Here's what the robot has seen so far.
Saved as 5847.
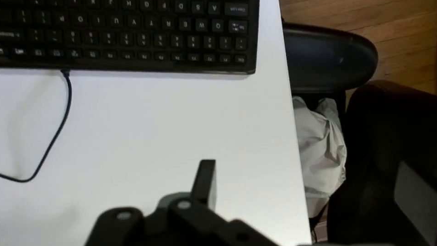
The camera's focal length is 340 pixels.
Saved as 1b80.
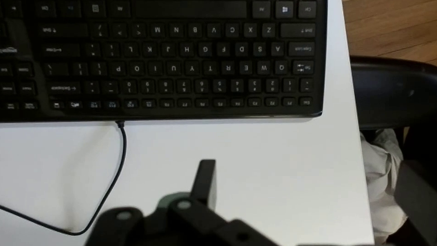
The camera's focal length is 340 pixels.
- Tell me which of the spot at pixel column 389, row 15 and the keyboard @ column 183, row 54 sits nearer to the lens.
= keyboard @ column 183, row 54
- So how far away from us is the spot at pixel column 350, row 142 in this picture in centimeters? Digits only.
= 39.9
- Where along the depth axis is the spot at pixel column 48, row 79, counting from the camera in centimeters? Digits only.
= 36.4
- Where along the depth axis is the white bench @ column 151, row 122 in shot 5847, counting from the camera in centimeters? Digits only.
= 44.7
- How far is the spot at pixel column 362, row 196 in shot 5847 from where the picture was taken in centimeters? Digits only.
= 68.4
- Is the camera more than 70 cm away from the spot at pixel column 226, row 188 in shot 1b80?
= No.
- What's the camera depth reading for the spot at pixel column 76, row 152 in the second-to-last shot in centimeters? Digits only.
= 45.2
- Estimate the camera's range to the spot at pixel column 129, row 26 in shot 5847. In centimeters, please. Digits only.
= 39.3
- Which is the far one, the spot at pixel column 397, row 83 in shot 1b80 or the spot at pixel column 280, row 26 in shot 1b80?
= spot at pixel column 397, row 83 in shot 1b80
